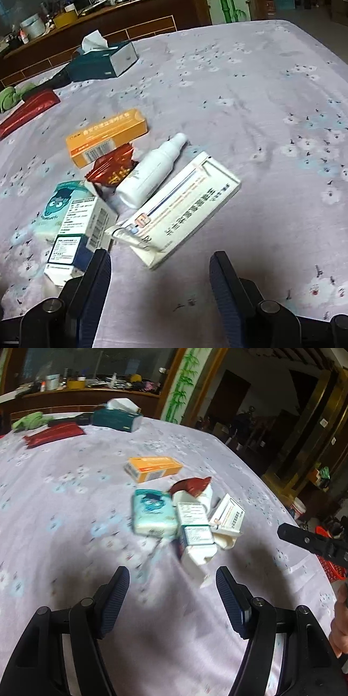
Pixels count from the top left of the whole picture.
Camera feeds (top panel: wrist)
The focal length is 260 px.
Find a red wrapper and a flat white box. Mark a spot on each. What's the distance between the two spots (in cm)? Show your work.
Red wrapper: pixel (113, 165), depth ≈ 23.9 cm
Flat white box: pixel (185, 207), depth ≈ 22.1 cm
Difference across the image ≈ 7.5 cm
Depth difference = 23.9 - 22.1 = 1.8 cm
Total distance = √(difference across the image² + depth difference²) = √(7.5² + 1.8²) = 7.7 cm
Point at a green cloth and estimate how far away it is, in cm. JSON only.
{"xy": [4, 100], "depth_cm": 58.0}
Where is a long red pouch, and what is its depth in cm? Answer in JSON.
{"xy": [27, 113], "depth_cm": 48.9}
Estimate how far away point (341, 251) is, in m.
0.163
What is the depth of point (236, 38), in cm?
49.2
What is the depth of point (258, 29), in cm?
50.6
